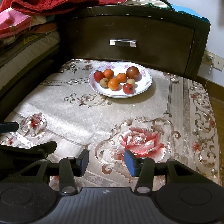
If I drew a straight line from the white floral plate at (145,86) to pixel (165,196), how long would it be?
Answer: Around 317 millimeters.
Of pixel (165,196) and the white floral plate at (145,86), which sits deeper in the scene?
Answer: The white floral plate at (145,86).
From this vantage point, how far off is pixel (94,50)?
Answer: Around 459 millimeters.
